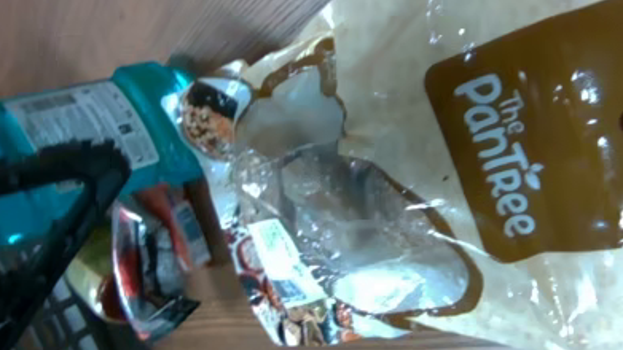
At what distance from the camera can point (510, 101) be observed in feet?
0.48

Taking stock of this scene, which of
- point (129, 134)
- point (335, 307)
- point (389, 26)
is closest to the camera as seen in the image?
point (389, 26)

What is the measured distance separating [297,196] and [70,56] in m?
0.32

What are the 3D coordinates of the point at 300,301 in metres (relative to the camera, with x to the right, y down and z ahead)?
(-0.005, 0.064, 0.260)

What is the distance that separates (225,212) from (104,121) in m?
0.08

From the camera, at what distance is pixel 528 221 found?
0.508 ft

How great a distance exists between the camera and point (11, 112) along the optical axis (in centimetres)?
27.3

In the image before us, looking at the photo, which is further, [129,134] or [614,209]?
[129,134]

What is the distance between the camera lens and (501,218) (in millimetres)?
160

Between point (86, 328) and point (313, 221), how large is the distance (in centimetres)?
44.0

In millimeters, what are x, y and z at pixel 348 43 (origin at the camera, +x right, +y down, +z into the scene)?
(14, -48, 191)

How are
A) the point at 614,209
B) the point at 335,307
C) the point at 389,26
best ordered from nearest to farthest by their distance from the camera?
the point at 614,209 → the point at 389,26 → the point at 335,307

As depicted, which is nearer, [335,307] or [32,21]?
[335,307]

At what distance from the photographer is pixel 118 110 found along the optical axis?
0.30 metres

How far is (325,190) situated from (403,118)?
2.17 inches

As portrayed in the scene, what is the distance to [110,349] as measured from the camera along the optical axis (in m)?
0.58

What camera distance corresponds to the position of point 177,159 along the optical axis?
30.5 cm

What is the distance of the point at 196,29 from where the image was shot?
0.989ft

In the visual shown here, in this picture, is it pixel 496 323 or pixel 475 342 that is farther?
pixel 475 342

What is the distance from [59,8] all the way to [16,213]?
0.817 feet

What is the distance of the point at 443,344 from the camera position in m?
0.23

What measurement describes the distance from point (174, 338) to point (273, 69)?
0.37 metres

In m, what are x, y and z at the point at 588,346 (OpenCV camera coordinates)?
(0.091, 0.056, 0.158)
